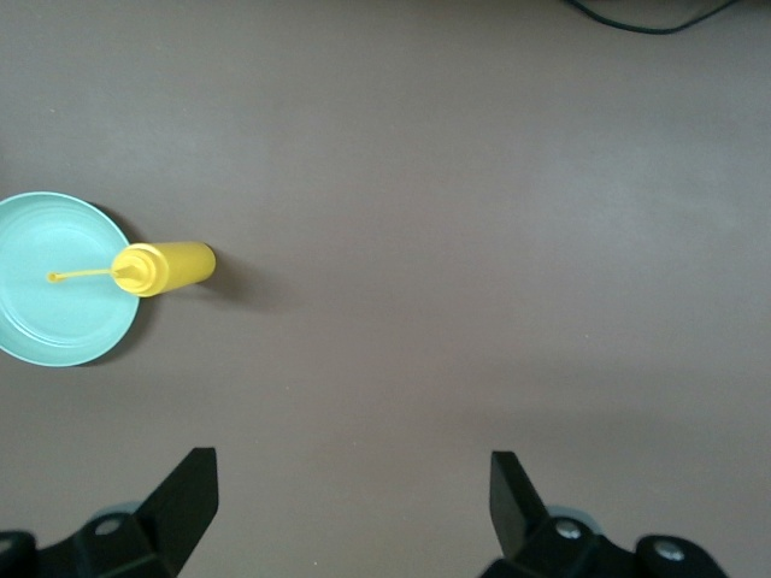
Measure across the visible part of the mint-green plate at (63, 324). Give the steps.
True size ≈ 19.3 cm
Opposite edges: (69, 196), (69, 365)
Size in pixels = 365 - 196 = 169 px
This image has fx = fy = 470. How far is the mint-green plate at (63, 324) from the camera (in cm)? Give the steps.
Distance = focal length · true size / size in pixels = 470 · 19.3 / 169 = 53.7 cm
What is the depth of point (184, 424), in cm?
56.9
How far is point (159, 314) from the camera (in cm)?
55.2
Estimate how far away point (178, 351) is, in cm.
55.8
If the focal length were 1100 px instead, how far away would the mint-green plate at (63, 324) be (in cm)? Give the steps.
Distance = focal length · true size / size in pixels = 1100 · 19.3 / 169 = 125.6 cm
